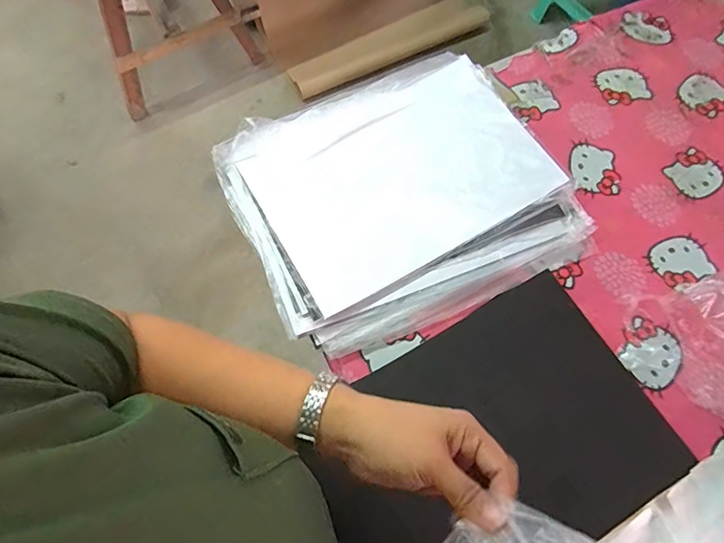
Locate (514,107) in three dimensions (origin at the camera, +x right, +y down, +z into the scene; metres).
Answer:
(0.234, -0.251, 0.689)

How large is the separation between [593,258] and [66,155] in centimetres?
165.0

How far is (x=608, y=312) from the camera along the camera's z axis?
0.57 meters

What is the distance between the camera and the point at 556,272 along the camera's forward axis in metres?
0.59

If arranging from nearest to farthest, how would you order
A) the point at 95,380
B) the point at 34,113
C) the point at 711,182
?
the point at 95,380 < the point at 711,182 < the point at 34,113

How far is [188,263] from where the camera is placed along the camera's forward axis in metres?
1.41

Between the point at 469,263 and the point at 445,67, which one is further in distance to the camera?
the point at 445,67

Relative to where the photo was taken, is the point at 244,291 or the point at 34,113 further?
the point at 34,113

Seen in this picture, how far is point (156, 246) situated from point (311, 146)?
3.259 feet

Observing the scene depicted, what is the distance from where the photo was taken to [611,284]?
586mm

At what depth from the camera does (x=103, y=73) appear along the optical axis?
1.76m

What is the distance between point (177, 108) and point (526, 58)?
1.28m

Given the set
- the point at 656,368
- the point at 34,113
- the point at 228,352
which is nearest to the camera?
the point at 228,352

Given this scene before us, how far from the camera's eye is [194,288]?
139.0 centimetres

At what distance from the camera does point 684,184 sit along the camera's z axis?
64.8 centimetres

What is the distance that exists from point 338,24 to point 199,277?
115.6 centimetres

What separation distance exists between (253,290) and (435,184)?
905 mm

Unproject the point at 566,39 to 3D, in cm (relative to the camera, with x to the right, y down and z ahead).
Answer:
(33.8, -38.3, 74.5)

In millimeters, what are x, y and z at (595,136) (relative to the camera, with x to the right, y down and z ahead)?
(350, -202, 675)

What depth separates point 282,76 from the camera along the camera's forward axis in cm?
162.5

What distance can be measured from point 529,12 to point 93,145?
1.70 m

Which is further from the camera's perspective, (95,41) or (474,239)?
(95,41)

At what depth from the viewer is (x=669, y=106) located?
2.272 ft
